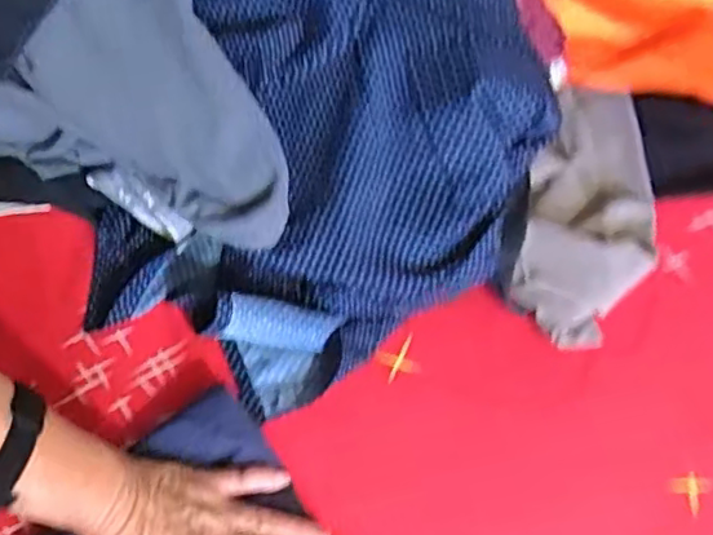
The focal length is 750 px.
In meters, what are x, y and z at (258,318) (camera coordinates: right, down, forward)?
(-0.074, 0.037, 0.544)

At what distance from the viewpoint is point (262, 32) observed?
1.895 ft

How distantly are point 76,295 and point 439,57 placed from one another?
12.92 inches

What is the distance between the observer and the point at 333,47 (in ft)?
1.875

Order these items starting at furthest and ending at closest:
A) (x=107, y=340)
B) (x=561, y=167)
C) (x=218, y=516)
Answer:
(x=561, y=167) > (x=107, y=340) > (x=218, y=516)

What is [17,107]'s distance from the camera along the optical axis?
51.0 cm

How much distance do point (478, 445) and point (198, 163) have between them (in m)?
0.293

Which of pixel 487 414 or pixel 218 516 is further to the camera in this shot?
pixel 487 414

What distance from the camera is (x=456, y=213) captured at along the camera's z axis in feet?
1.896

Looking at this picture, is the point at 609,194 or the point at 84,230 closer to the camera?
the point at 84,230

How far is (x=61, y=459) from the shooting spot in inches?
17.02

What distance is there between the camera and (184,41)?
52.2 cm

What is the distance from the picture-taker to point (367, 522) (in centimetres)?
53.7

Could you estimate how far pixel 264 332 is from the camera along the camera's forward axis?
55.2cm

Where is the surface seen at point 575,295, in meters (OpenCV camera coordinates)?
(0.160, 0.022, 0.624)

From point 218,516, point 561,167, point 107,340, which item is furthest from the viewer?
point 561,167

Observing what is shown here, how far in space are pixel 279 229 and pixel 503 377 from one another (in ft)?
0.682

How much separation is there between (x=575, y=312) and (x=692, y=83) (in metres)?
0.294

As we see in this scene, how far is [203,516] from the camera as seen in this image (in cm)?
48.7

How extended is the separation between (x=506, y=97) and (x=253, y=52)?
0.615 ft

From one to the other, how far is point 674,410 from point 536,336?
112mm

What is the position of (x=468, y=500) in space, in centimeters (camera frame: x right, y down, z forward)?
(7.5, 16.8, 56.4)

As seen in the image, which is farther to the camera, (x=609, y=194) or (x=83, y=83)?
(x=609, y=194)
